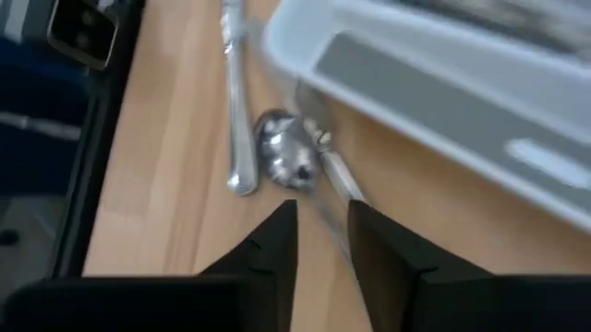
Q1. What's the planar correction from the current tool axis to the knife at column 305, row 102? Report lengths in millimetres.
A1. 4 millimetres to the left and 25 millimetres up

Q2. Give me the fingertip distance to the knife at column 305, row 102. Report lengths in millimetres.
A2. 113 millimetres

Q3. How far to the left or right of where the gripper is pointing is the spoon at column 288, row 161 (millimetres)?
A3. 15 millimetres to the left

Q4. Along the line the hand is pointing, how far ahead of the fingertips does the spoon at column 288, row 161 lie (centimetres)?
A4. 9.3 centimetres

